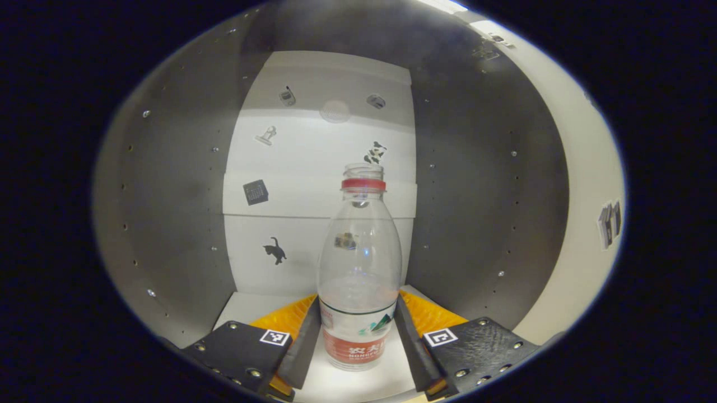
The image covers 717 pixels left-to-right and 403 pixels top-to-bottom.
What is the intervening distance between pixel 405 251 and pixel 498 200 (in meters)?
0.205

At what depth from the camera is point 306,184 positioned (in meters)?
0.261

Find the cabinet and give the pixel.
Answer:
(168, 212)

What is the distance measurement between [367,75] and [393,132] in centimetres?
16.2

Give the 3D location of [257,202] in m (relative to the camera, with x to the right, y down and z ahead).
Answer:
(-0.146, -0.002, 0.234)

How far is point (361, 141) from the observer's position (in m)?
0.287

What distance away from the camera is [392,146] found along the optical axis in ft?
1.013

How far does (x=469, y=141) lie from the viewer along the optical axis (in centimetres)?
19.6

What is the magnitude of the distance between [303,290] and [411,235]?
0.736 ft

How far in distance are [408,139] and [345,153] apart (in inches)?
5.29

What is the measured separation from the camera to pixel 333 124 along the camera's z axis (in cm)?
26.8

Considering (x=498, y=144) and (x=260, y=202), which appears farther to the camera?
(x=260, y=202)

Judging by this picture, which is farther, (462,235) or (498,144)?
(462,235)

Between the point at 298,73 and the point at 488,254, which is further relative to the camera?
the point at 298,73

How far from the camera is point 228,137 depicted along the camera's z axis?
0.201 m

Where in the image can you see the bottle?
(359, 268)

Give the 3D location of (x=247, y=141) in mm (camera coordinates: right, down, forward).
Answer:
(-169, -108, 221)

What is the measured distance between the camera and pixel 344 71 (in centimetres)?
26.4

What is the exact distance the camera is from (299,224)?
0.260m
